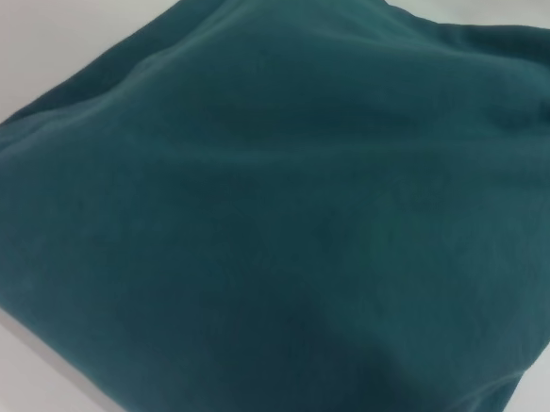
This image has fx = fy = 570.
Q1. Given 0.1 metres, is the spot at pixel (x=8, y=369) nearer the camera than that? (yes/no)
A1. No

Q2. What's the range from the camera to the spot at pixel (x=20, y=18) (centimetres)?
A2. 30.2 centimetres

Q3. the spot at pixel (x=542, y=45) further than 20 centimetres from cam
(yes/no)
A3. Yes

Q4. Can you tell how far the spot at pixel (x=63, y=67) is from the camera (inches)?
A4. 11.5 inches

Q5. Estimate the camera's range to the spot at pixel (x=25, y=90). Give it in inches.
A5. 11.1 inches

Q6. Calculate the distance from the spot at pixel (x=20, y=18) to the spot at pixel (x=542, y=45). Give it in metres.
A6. 0.276 metres

